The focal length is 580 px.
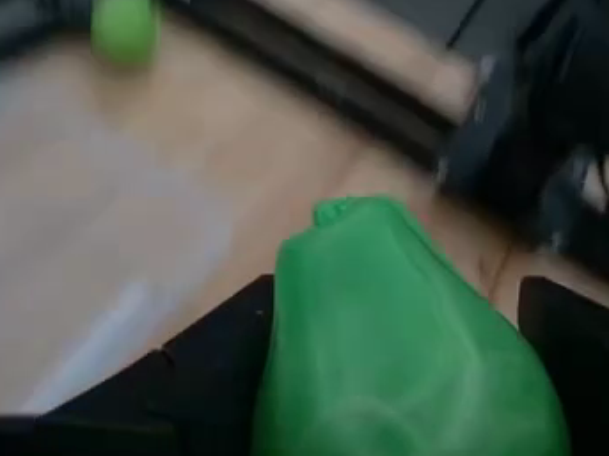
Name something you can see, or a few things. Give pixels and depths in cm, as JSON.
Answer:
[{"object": "light green toy fruit", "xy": [402, 391], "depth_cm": 7.2}]

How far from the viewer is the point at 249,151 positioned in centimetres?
44.7

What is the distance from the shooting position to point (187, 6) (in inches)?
20.29

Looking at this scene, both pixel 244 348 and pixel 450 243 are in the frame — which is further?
pixel 450 243

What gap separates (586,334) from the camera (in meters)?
0.078

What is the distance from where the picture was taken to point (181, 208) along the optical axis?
15.62 inches

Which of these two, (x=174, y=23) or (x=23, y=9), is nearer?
(x=23, y=9)

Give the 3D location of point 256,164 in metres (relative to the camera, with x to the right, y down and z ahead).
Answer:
(-0.036, -0.049, 0.441)

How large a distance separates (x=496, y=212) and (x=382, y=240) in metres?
0.400

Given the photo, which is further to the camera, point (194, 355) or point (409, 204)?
point (409, 204)

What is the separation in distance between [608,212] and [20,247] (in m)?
0.454

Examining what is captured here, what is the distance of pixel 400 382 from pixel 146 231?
32.6 cm

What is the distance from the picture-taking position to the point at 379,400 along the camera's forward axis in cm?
7.2

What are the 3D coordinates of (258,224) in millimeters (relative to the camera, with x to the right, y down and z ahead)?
(-31, -3, 405)

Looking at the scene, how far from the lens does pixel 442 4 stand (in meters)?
2.250

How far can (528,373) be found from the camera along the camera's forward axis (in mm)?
77

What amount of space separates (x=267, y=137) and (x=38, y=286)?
0.662 feet

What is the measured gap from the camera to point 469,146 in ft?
1.545
